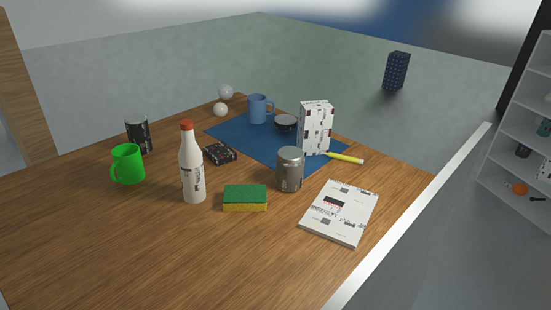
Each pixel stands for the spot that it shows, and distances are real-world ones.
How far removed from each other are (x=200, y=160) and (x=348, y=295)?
1.712 ft

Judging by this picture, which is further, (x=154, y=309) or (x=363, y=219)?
(x=363, y=219)

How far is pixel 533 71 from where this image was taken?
1.837m

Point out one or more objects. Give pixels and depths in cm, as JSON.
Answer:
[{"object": "box", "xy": [219, 153], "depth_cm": 106.6}, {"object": "can", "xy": [139, 132], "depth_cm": 104.0}, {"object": "mug", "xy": [257, 108], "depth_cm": 126.1}, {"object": "sponge", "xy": [244, 197], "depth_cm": 88.3}]

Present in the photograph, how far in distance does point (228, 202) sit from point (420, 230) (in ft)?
1.492

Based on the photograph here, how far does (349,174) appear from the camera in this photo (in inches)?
41.21

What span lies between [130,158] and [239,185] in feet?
1.004

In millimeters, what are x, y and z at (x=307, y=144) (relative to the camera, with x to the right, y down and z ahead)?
(102, -35, 1095)

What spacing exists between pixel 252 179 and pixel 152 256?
35.7cm

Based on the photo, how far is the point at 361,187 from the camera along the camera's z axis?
0.995 meters

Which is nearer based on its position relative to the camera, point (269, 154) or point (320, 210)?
point (320, 210)

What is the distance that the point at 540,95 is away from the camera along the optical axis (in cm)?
202.8

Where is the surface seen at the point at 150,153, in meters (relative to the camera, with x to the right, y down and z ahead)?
(-0.405, -0.005, 1.102)

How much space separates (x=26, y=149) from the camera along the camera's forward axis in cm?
187.7

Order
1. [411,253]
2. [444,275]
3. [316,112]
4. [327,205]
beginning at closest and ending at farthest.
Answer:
1. [411,253]
2. [327,205]
3. [316,112]
4. [444,275]

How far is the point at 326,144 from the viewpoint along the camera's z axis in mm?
1114

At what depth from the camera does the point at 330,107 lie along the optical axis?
105.0 cm

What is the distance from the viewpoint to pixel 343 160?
1.109 metres
